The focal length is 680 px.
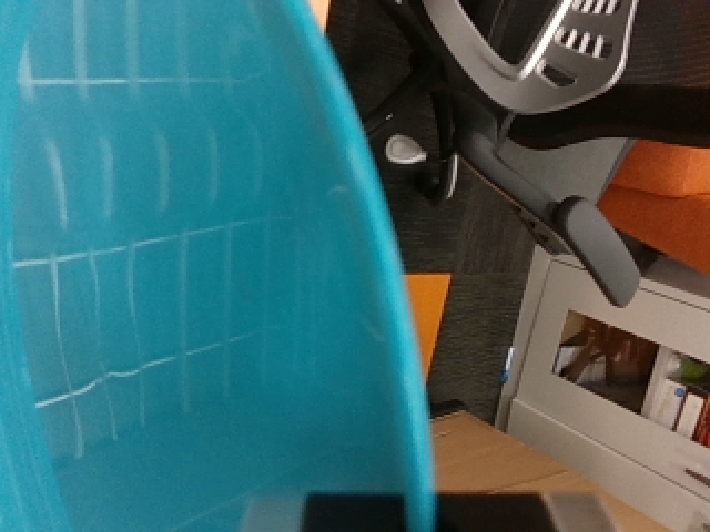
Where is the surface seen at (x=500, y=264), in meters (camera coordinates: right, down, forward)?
(0.366, 0.001, 1.854)

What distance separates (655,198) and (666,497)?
732 millimetres

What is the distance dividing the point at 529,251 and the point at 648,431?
0.557 m

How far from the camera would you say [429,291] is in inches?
66.92

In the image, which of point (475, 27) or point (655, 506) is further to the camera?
point (655, 506)

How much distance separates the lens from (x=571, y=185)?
3.795 feet

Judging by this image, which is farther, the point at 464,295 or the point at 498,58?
the point at 464,295

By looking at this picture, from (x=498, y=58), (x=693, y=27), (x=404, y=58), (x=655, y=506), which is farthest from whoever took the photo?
(x=655, y=506)

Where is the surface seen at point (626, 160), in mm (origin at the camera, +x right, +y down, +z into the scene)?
(632, -253, 1657)

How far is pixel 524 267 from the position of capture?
1.928 metres

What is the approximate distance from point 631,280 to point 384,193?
2.045 ft

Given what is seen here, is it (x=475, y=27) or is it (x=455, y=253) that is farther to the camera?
(x=455, y=253)

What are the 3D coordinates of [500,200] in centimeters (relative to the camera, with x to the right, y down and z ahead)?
(35.0, -16.8, 177.4)

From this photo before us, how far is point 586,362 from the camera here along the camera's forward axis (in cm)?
196.6

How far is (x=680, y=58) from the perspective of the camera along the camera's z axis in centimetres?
106.8

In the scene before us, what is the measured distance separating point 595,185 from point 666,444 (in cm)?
82.9

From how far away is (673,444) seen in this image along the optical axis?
167.5cm

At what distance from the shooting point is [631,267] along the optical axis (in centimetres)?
102.0

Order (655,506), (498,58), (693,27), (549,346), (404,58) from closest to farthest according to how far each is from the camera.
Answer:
1. (498,58)
2. (693,27)
3. (404,58)
4. (655,506)
5. (549,346)

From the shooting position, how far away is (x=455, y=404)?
1.729 meters

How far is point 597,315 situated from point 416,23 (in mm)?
976

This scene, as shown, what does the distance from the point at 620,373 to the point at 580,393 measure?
0.137m

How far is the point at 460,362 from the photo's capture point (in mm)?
1865
